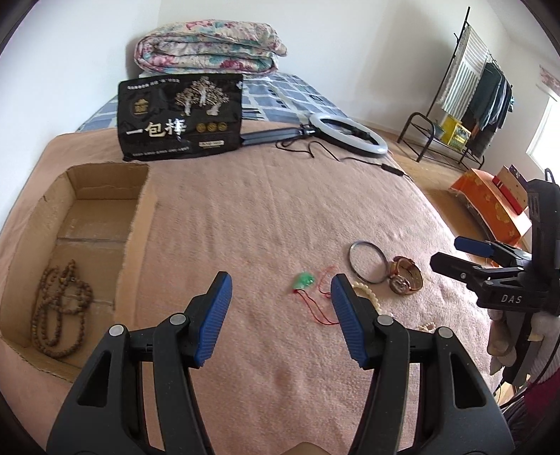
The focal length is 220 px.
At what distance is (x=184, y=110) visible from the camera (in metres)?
0.320

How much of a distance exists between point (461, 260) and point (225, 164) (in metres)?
0.372

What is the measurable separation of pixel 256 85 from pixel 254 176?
756mm

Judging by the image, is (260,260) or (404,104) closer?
(260,260)

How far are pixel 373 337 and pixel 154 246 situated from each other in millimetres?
250

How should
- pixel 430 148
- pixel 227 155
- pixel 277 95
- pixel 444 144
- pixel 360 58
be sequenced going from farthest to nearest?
pixel 430 148
pixel 444 144
pixel 360 58
pixel 277 95
pixel 227 155

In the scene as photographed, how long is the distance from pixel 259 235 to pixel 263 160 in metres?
0.184

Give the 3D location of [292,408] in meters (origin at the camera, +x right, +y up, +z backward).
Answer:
(0.011, -0.171, -0.154)

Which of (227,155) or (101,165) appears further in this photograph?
(227,155)

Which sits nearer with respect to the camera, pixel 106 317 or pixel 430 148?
pixel 106 317

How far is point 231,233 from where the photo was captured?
274 millimetres

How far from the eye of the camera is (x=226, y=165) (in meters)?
0.368

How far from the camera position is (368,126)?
5.953 ft

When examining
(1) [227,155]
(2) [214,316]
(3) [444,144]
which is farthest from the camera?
(3) [444,144]

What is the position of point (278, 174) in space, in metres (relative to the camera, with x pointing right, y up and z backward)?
(-0.003, 0.095, -0.382)

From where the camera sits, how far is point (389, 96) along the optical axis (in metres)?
1.573

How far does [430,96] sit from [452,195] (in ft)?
3.801

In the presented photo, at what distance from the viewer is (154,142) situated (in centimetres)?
31.9

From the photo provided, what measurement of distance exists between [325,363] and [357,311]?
5.98 inches

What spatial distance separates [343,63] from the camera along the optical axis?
1.300 meters

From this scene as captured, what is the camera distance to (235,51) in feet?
2.511

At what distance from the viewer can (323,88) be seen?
4.797 feet

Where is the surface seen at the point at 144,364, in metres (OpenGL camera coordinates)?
(-0.129, -0.133, -0.148)
